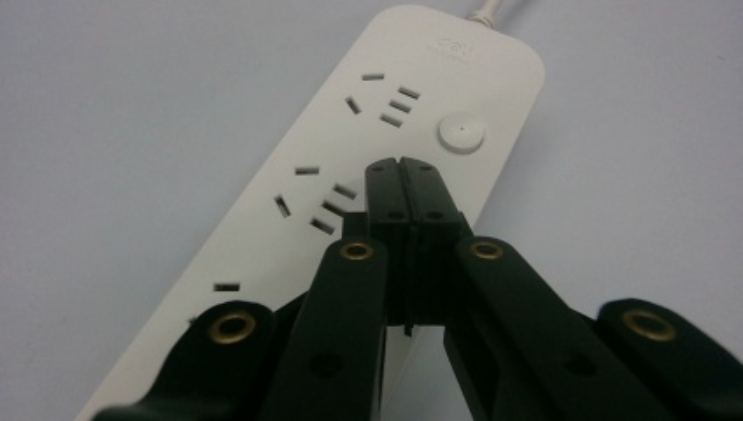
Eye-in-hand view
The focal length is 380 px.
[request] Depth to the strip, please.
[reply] 118 mm
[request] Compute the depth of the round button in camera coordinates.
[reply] 120 mm
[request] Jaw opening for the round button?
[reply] 14 mm
